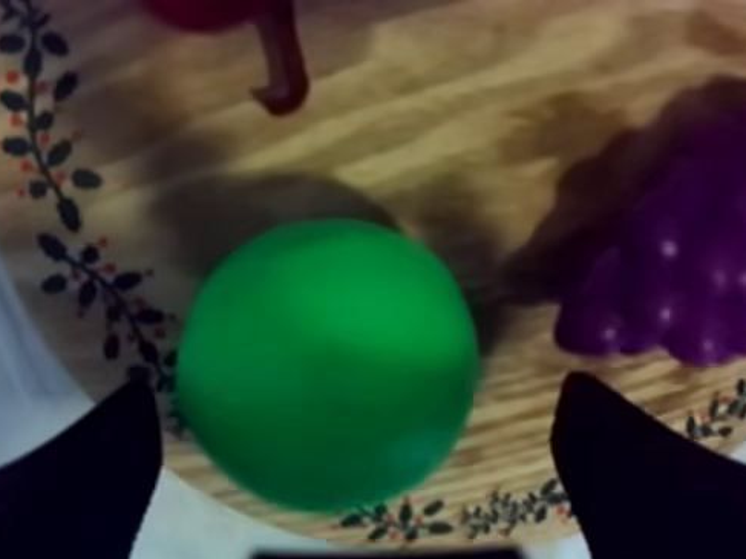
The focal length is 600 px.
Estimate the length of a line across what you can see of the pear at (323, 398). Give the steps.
Physical span ≈ 7.4 cm
Endpoints: (307, 511), (349, 220)
Span in the image = √((349 - 307)² + (511 - 220)²) = 294 px
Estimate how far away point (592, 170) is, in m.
0.163
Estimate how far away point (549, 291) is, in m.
0.176
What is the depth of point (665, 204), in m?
0.137
